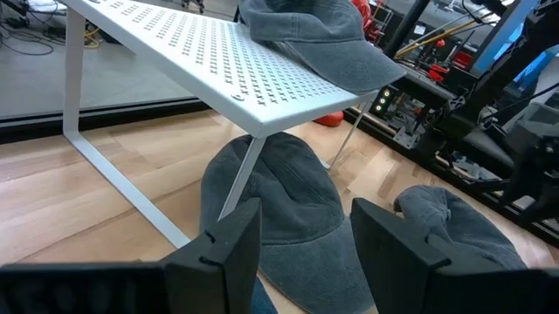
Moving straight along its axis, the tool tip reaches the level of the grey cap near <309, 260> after 4.3 in.
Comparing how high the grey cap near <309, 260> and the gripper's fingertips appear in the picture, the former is lower.
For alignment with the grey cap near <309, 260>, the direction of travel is right.
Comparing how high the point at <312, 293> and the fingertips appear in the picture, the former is lower.
